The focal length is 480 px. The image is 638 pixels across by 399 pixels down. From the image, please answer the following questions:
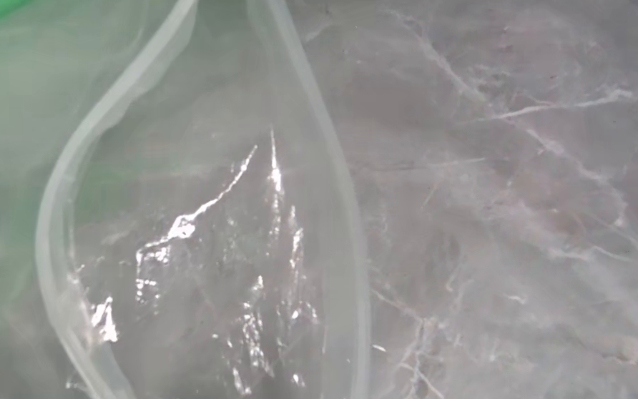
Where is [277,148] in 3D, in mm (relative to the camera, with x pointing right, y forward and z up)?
(-21, 222, 22)

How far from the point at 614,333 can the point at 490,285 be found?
4.3cm

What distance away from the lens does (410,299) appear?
0.201 meters

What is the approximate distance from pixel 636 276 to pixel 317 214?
0.396ft

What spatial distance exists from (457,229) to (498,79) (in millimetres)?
79

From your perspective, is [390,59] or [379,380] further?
[390,59]

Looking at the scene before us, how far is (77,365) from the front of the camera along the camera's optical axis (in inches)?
6.59

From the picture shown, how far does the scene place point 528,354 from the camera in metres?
0.200

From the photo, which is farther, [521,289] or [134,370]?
[521,289]

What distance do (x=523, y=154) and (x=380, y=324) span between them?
3.90 inches

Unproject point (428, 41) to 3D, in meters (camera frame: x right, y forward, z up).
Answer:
(0.050, 0.262, 0.073)

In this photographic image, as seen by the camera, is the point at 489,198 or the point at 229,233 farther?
the point at 489,198

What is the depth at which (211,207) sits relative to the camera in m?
0.204

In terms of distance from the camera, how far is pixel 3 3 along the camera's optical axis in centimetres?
23.7

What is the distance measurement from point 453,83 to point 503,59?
29 millimetres

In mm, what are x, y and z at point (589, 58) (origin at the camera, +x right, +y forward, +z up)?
(121, 269, 62)

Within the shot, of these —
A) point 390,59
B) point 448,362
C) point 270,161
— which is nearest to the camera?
point 448,362

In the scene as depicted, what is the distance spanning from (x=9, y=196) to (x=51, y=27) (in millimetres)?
98

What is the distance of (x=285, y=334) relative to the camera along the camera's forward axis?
18.7 cm

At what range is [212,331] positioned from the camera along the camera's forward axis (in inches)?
7.17

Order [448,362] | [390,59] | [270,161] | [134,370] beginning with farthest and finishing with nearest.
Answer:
1. [390,59]
2. [270,161]
3. [448,362]
4. [134,370]

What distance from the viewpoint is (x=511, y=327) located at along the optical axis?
0.668ft

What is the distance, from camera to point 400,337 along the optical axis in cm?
19.4
